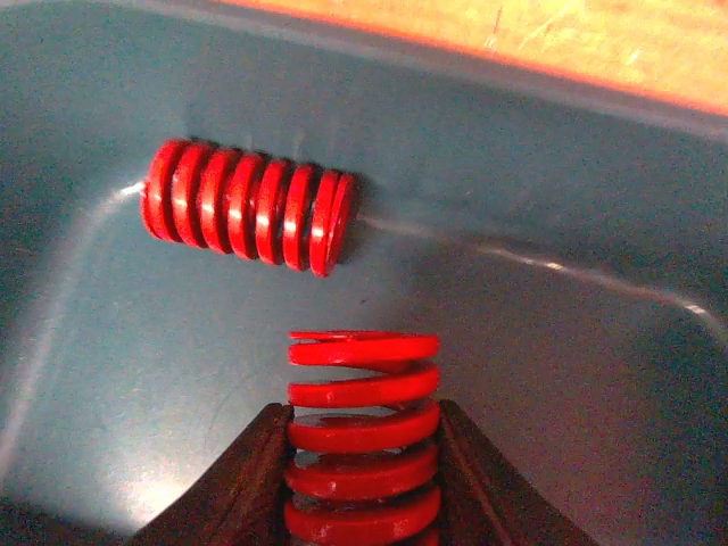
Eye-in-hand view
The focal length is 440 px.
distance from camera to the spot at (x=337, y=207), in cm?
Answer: 11.6 cm
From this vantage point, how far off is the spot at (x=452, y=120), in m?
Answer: 0.092 m
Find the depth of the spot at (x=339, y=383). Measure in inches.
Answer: 3.2 in
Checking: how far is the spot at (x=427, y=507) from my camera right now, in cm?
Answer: 7.9 cm
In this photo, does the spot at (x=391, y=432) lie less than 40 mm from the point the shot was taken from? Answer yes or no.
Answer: no
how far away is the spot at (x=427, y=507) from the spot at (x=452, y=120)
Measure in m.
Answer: 0.076 m
